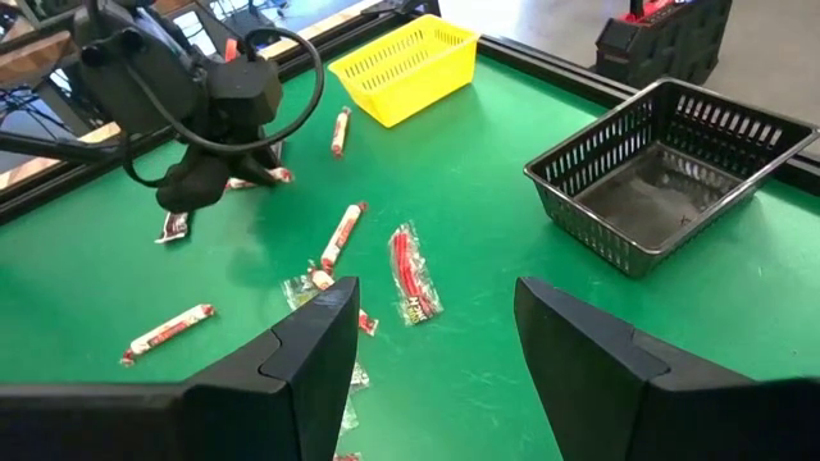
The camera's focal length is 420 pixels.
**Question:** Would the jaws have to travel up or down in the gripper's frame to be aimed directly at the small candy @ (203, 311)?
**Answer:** Down

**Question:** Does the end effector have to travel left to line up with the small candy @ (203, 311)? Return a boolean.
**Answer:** True

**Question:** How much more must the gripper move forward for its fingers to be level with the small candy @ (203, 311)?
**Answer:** 20.5 cm

